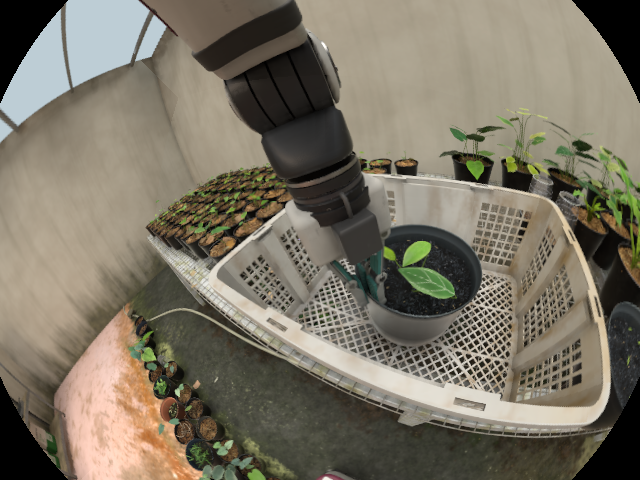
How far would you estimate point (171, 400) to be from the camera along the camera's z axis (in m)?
0.767

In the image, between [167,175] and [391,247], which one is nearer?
[391,247]

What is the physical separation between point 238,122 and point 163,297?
1.873m

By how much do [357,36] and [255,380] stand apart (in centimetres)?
184.4

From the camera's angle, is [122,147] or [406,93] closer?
[406,93]

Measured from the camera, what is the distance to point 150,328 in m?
1.313

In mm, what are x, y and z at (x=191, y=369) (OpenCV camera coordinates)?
(-867, 874, 1038)

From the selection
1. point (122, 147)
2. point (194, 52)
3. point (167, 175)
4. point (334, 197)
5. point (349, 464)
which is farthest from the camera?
point (167, 175)

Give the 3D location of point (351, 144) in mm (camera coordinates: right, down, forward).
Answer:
(22, -65, 132)

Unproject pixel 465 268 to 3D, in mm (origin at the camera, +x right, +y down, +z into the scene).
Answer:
(228, 45, 272)

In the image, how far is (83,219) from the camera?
1.237 metres

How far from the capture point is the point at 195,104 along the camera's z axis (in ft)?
4.866

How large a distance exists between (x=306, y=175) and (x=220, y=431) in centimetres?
123.1

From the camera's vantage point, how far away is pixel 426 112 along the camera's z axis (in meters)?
0.738

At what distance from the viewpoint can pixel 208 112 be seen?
146.7 centimetres

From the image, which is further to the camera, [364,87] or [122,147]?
[122,147]

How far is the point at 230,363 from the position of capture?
106.1 centimetres

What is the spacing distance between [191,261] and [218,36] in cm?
79.5

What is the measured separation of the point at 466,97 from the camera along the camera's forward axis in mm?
587

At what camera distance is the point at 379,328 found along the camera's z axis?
0.297m

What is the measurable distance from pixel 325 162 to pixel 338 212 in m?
0.039

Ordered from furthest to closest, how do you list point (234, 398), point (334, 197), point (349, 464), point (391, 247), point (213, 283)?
point (234, 398), point (349, 464), point (391, 247), point (213, 283), point (334, 197)

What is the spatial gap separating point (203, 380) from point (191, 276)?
35.28 inches
